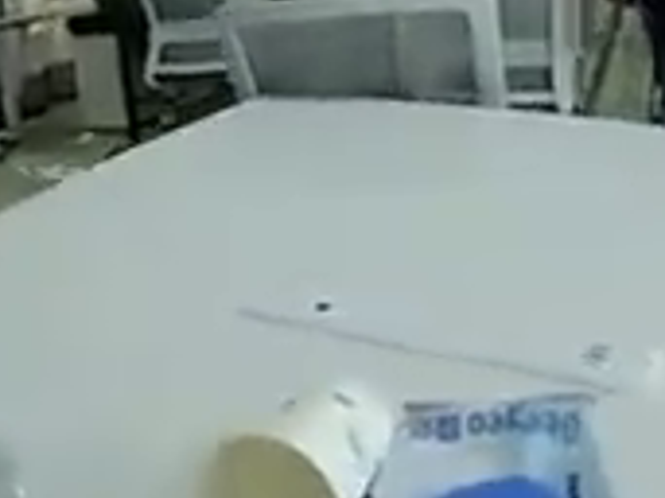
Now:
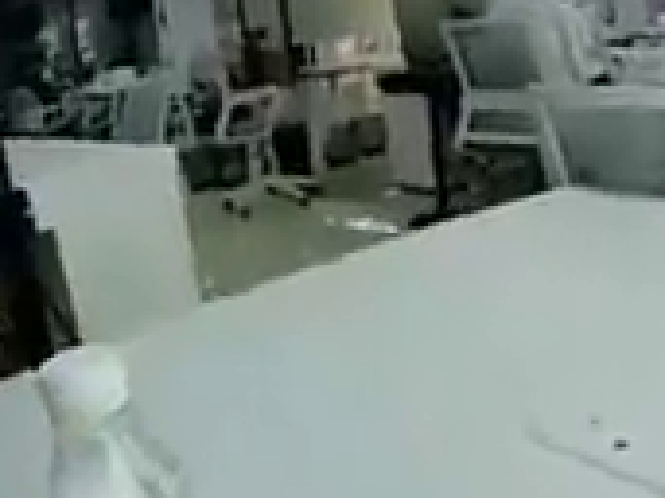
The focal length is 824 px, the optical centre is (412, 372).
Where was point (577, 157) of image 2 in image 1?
[265, 71]
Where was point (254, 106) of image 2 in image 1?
out of view
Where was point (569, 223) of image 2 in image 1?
[264, 127]
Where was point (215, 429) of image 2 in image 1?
out of view
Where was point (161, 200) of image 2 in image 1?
out of view
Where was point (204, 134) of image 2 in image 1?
out of view
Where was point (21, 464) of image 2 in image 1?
out of view
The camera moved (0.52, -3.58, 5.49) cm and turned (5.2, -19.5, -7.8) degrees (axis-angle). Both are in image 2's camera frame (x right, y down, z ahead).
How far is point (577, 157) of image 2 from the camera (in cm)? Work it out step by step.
In image 1: (265, 71)
Lens distortion: too large to triangulate
Estimated depth ≈ 122.7 cm
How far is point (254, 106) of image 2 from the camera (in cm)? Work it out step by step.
In image 1: out of view, so can't triangulate
Estimated depth ≈ 482.0 cm
